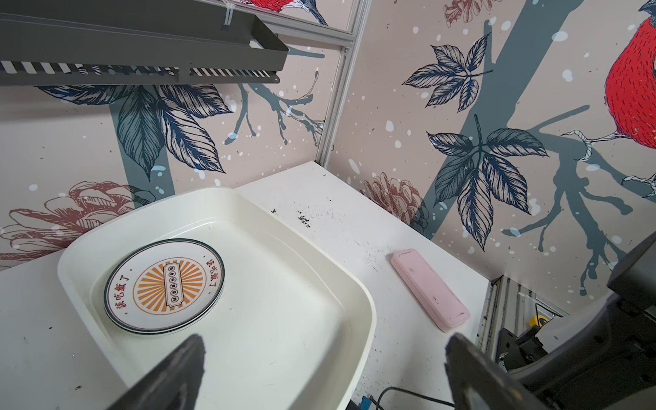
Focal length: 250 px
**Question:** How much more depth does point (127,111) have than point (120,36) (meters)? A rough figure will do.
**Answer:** 0.19 m

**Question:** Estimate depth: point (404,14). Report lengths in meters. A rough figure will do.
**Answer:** 0.68 m

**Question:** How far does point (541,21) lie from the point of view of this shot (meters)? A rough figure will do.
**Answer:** 0.53 m

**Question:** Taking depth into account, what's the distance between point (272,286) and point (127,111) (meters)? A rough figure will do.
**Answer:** 0.42 m

